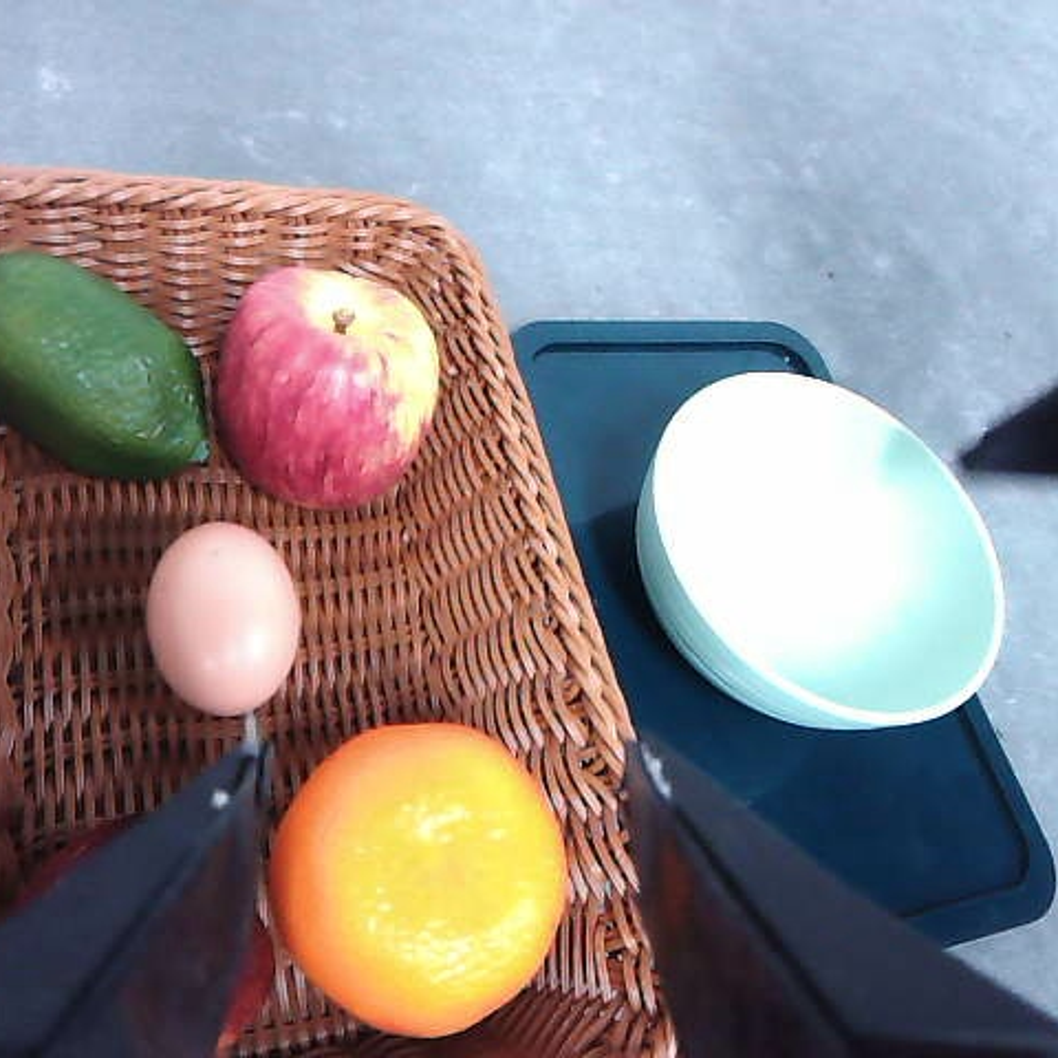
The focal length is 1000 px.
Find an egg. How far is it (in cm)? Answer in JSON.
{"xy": [221, 600], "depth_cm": 28.4}
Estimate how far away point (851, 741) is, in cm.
39.0
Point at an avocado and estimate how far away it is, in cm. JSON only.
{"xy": [69, 358], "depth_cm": 29.2}
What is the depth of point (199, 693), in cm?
28.1
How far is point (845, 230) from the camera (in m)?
0.549
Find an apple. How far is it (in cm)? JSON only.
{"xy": [329, 362], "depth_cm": 29.5}
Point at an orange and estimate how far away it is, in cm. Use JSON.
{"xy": [417, 871], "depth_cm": 24.5}
